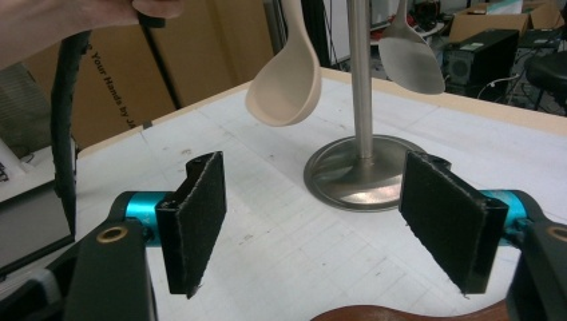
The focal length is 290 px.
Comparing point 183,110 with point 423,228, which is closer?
point 423,228

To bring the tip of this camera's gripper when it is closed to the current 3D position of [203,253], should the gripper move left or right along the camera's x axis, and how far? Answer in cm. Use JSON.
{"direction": "left", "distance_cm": 3.1}

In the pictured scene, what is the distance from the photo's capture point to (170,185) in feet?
1.326

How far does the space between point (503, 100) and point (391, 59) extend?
155.8 cm

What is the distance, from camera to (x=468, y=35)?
7.380ft

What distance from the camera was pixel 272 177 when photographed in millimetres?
369

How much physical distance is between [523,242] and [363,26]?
0.236 metres

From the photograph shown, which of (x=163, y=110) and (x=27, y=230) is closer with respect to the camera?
(x=27, y=230)

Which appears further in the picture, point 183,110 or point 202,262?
point 183,110

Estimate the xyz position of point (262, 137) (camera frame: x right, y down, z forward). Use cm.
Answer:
(-3.4, -3.6, 46.5)

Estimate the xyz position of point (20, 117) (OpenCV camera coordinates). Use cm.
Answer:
(-198.4, -32.3, 217.4)

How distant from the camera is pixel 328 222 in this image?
11.32 inches

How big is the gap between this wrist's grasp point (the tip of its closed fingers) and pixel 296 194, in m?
0.222

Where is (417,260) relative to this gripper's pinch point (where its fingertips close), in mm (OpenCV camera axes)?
(99, 75, 122)

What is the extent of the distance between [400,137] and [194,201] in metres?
0.360

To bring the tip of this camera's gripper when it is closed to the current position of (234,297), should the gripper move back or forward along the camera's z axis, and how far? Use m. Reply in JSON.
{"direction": "forward", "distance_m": 0.128}

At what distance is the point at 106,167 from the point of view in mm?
490

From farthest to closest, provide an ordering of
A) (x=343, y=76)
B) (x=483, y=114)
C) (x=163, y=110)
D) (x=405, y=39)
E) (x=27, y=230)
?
(x=163, y=110) > (x=27, y=230) > (x=343, y=76) > (x=483, y=114) > (x=405, y=39)

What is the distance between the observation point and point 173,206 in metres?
0.067

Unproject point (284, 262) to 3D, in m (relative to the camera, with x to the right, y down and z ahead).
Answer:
(0.000, 0.092, 0.259)

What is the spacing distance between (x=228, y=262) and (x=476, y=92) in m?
1.692

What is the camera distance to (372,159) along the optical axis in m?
0.336

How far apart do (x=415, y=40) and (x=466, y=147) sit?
0.486ft

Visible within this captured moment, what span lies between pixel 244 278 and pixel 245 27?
1.964 meters

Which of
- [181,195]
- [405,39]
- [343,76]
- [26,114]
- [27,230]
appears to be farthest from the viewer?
[26,114]

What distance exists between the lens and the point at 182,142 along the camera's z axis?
0.510 metres

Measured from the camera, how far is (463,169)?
1.018 ft
